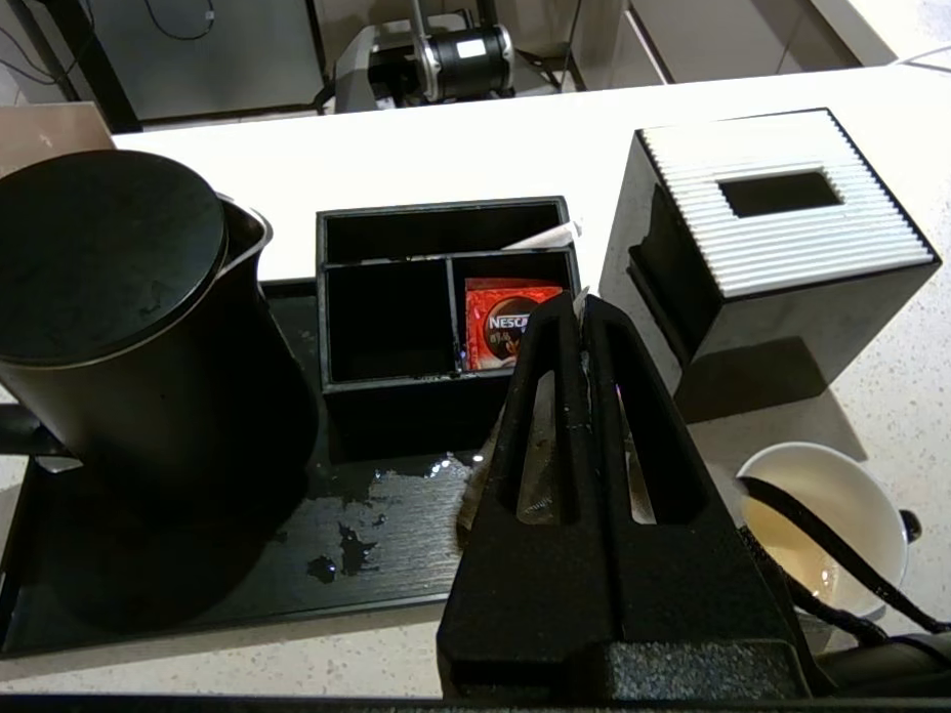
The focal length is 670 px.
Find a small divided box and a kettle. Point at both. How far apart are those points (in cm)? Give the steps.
Small divided box: pixel (773, 255), depth ≈ 34.7 cm
Kettle: pixel (81, 276), depth ≈ 27.1 cm
Difference across the image ≈ 31.3 cm
Depth difference = 34.7 − 27.1 = 7.6 cm
Straight-line distance = √(difference across the image² + depth difference²) = √(31.3² + 7.6²) = 32.2 cm
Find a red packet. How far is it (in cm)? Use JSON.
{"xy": [500, 306], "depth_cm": 43.8}
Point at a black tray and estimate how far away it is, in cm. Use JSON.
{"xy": [108, 581], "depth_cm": 37.6}
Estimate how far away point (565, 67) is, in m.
1.798
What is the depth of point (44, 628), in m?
0.362
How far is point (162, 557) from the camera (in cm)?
38.4
